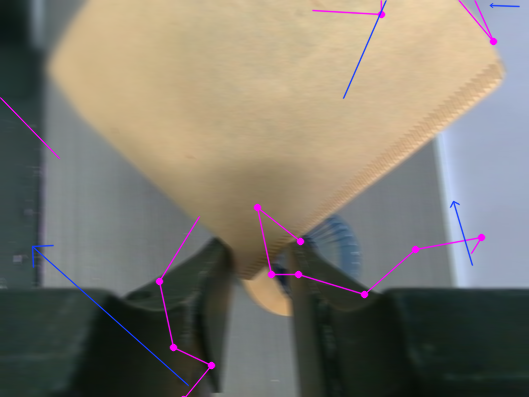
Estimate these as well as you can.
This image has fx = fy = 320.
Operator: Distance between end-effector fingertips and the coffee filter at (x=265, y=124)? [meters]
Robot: 0.064
